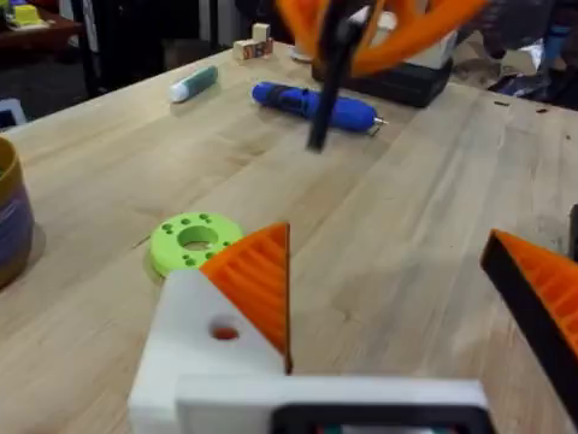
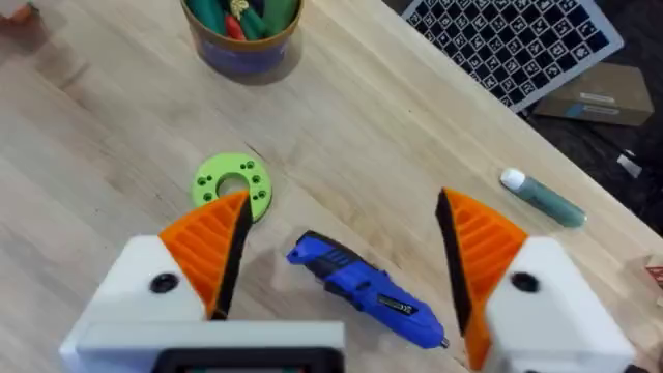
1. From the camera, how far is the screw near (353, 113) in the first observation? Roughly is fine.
65 cm.
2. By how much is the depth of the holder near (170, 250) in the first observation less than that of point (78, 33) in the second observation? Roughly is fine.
6 cm.
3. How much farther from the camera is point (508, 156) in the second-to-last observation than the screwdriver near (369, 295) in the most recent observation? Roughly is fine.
30 cm.
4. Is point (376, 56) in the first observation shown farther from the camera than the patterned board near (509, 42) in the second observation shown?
No.
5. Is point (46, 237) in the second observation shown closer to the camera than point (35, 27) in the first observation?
Yes.
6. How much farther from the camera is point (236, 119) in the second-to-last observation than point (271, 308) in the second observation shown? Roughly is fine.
26 cm.
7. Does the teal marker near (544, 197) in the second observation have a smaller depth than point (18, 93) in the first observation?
Yes.
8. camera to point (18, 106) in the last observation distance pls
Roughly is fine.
42 cm.
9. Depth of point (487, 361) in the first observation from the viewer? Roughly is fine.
35 cm.
